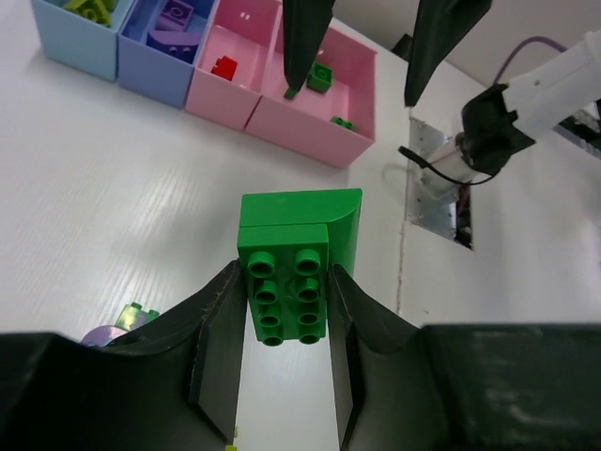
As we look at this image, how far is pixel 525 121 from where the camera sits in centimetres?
42.0

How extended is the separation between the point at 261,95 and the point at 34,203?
0.799 feet

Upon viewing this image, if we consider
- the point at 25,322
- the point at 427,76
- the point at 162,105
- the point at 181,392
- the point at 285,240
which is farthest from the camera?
the point at 162,105

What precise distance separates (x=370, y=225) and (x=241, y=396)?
10.42 inches

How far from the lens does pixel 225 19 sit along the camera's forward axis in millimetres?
495

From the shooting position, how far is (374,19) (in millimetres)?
683

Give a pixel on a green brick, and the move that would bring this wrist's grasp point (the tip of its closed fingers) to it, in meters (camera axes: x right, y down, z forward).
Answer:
(299,235), offset (0.005, -0.015, -0.021)

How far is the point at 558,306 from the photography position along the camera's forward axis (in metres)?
0.600

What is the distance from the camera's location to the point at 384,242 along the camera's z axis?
49.3 centimetres

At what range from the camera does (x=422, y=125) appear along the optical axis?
2.031 ft

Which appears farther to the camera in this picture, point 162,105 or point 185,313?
point 162,105

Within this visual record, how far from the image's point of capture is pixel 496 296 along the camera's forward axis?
1.785 feet

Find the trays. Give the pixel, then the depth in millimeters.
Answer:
(305, 127), 440 millimeters

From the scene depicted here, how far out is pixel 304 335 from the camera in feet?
0.525

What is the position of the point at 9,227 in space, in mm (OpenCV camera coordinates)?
(-255, 2, 316)

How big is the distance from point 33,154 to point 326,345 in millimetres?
349

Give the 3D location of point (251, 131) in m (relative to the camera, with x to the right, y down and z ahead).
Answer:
(-0.065, -0.117, 0.455)

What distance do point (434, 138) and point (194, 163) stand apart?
0.407 meters

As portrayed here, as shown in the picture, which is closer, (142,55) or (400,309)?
(142,55)
